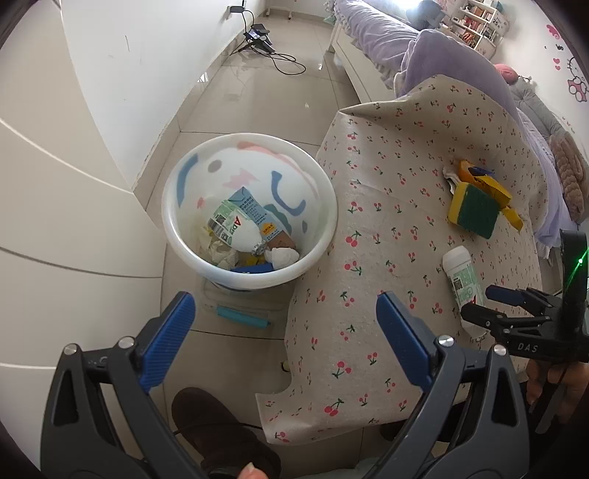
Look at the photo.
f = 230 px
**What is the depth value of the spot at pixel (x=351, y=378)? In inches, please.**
Roughly 6.2 in.

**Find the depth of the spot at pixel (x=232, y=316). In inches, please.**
Looks like 13.4 in.

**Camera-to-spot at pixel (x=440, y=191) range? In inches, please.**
Roughly 10.9 in.

